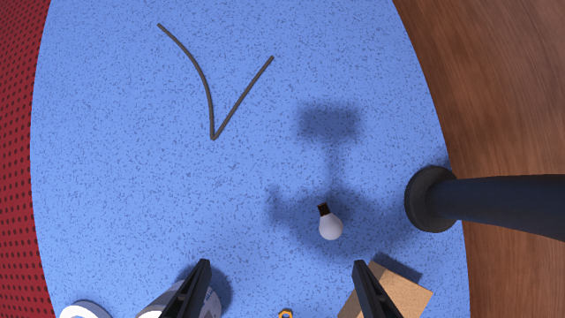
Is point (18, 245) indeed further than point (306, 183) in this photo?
Yes

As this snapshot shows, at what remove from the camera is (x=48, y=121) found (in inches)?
13.57

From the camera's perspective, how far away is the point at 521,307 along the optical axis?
0.318 m

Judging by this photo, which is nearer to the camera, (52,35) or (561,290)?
(561,290)

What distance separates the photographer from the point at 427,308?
1.061 feet

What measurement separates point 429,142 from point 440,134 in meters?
0.025

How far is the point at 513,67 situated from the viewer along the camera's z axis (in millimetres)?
302

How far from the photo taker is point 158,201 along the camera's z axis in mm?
335

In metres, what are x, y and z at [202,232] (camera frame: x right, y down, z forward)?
(-0.099, 0.092, 0.331)

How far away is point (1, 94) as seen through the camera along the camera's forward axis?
1.005 m

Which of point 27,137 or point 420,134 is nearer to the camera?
point 420,134

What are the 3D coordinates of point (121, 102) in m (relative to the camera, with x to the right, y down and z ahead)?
(-0.232, -0.082, 0.353)

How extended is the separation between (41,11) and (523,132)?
2.180 meters

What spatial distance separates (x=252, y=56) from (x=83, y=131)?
0.907 feet

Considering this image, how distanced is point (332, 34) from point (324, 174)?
0.204 meters

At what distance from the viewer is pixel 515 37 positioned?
0.280 meters

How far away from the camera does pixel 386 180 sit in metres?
0.349
